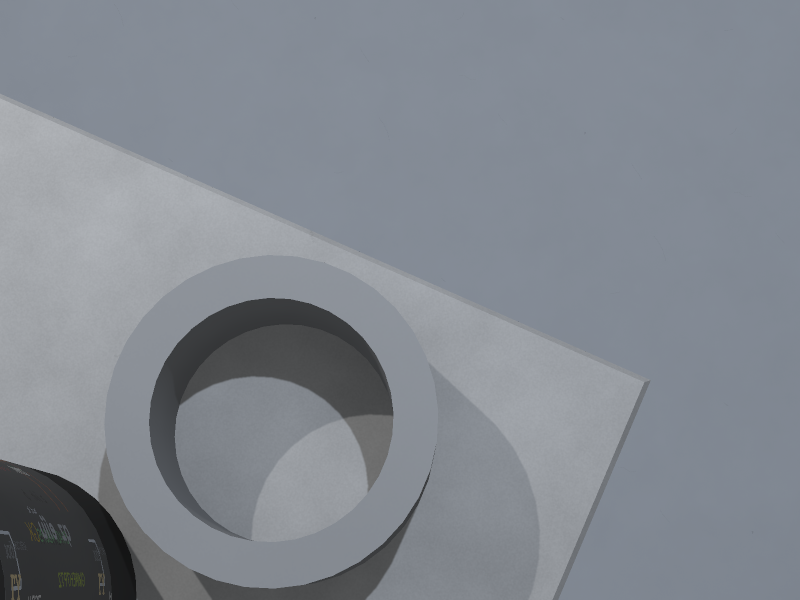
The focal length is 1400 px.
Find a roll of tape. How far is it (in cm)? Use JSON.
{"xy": [190, 342], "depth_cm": 45.2}
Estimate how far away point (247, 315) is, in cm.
46.3
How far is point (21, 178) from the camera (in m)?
0.500
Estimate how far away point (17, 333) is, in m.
0.490
